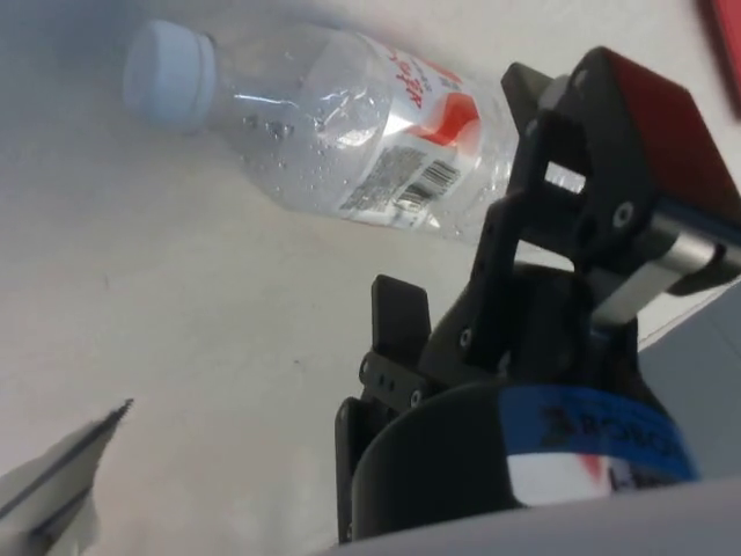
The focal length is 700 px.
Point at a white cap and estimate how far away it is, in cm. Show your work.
Pixel: (170, 64)
Edge pixels: (154, 123), (186, 28)
Apparent size = sqrt((186 - 154)^2 + (123 - 28)^2) = 100 px
True size: about 3.1 cm
Distance from the camera = focal length * true size / apparent size = 700 * 3.1 / 100 = 21.7 cm
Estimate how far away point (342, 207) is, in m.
0.266
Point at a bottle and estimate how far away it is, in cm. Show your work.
Pixel: (351, 127)
Edge pixels: (301, 211), (335, 30)
Apparent size = sqrt((335 - 301)^2 + (211 - 30)^2) = 184 px
True size: about 6.5 cm
Distance from the camera = focal length * true size / apparent size = 700 * 6.5 / 184 = 24.7 cm
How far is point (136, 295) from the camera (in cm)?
34.5
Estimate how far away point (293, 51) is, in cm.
23.7
